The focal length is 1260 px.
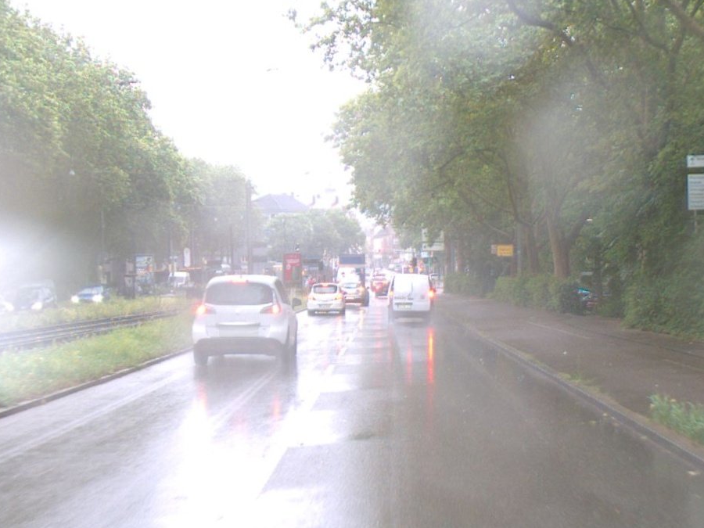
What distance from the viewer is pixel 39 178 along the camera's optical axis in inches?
2519

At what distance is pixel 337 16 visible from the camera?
5066 cm

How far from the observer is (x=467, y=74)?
4668 cm

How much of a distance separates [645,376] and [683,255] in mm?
12250

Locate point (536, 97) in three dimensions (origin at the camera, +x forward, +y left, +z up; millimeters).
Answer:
(54320, -7963, 6885)

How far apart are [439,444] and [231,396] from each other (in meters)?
11.9

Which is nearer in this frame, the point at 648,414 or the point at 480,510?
the point at 480,510

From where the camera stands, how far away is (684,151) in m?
28.8

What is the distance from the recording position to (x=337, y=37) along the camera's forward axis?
2042 inches

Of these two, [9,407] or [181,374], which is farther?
[181,374]

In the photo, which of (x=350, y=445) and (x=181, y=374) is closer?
(x=350, y=445)

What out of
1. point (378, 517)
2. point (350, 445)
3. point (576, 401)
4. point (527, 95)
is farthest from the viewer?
point (527, 95)

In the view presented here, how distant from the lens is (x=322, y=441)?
11963 mm

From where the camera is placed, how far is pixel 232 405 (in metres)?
23.3

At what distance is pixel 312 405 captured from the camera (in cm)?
1570

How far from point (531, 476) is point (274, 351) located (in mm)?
13978

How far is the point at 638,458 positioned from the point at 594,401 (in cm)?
494

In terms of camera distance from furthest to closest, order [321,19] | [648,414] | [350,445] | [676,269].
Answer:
[321,19], [676,269], [648,414], [350,445]

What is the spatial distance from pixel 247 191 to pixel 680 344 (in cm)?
3058

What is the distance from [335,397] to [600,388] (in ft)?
11.7

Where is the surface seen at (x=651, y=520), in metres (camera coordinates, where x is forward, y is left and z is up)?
(8.04, -1.94, -1.58)

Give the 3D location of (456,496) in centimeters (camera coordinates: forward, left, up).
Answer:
(905, -75, -159)

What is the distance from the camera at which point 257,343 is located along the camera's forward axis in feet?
76.2
